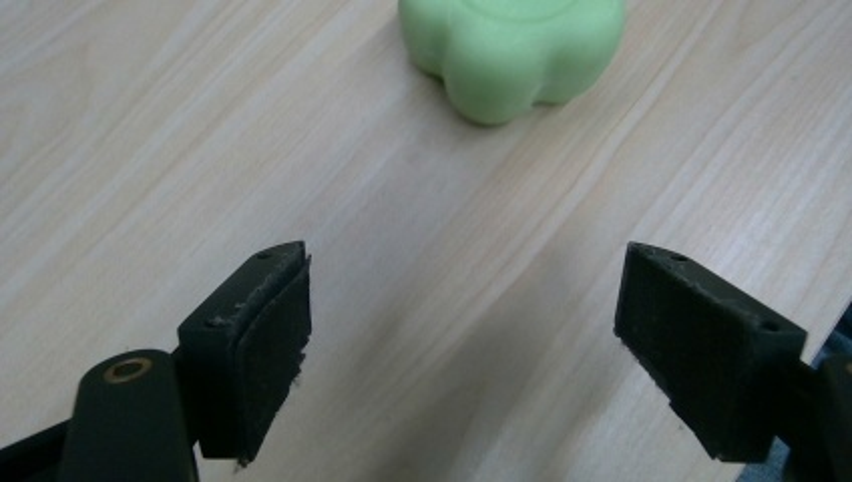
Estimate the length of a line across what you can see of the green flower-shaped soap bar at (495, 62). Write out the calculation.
Real span ≈ 5.8 cm
Edges: (414, 62), (609, 62)
Span in the image = 609 - 414 = 195 px
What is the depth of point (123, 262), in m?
0.14
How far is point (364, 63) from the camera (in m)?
0.15
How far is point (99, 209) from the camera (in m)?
0.14
